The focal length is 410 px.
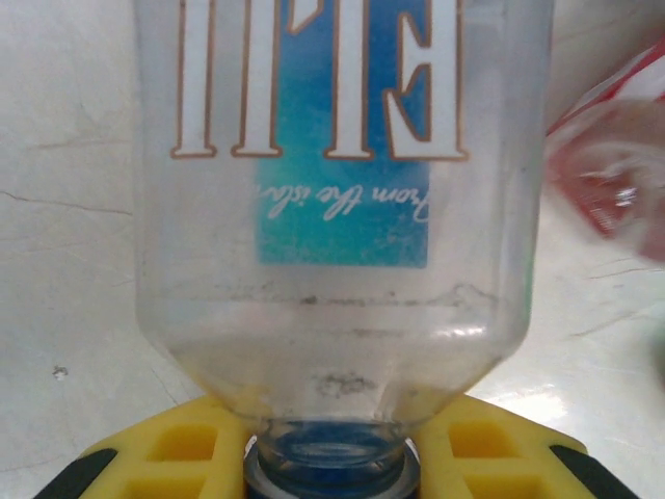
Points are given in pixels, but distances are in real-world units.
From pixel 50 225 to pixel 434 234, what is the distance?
12.4cm

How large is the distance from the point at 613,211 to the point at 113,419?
0.17m

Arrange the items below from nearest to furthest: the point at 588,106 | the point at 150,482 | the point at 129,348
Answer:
the point at 150,482
the point at 588,106
the point at 129,348

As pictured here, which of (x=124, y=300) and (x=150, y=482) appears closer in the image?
(x=150, y=482)

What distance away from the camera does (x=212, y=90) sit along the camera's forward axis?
0.06 metres

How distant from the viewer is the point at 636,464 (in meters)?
0.14

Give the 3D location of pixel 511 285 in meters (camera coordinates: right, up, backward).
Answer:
(0.062, -0.012, -0.137)

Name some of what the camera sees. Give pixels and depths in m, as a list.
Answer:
- blue label (333, 208): 0.060 m

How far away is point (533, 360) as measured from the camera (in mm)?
138

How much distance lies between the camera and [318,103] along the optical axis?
0.200 feet

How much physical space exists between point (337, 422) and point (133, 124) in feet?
0.38

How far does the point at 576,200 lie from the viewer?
133 mm

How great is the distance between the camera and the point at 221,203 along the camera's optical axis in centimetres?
6.2

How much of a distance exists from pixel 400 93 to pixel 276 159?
0.84 inches

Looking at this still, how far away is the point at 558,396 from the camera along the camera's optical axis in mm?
139

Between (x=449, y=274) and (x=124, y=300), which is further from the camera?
(x=124, y=300)

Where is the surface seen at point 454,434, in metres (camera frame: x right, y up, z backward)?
(0.022, -0.031, -0.070)

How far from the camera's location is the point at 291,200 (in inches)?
2.36
